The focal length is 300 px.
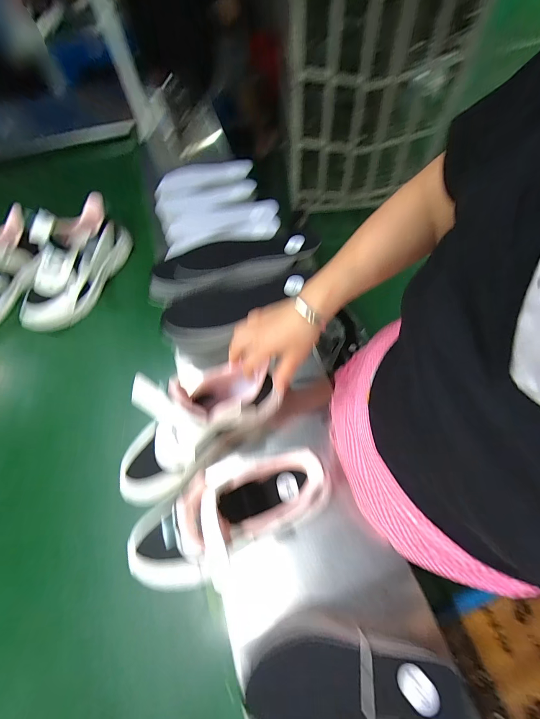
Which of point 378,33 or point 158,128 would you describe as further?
point 378,33

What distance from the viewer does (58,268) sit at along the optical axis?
0.584 m

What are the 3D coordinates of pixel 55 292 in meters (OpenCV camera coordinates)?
(-0.416, -0.130, 0.590)

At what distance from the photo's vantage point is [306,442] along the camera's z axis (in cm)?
56.2

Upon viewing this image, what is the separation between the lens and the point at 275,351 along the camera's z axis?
1.176ft

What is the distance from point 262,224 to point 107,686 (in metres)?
0.765

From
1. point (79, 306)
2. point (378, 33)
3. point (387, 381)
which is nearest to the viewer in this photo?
point (387, 381)

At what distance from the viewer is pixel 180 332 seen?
465mm

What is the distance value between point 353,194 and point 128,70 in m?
1.089

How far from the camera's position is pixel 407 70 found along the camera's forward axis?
3.976 feet

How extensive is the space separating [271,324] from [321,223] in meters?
1.488

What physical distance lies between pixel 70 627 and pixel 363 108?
5.630ft

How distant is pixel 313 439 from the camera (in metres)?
0.566

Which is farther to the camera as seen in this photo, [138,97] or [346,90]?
[346,90]

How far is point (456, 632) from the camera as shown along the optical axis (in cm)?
45.6

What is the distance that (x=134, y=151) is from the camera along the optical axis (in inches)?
36.09

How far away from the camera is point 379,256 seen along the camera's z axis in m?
0.349

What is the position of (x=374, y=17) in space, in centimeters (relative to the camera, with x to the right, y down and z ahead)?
(36.0, -117.6, 104.4)

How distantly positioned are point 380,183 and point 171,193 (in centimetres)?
121.1

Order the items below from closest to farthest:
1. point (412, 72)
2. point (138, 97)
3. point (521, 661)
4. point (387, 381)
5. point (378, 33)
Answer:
point (387, 381) → point (521, 661) → point (138, 97) → point (378, 33) → point (412, 72)

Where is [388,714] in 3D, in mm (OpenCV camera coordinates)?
(113, 340, 291)

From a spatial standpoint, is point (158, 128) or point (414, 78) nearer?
point (158, 128)

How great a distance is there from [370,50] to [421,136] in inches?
16.86
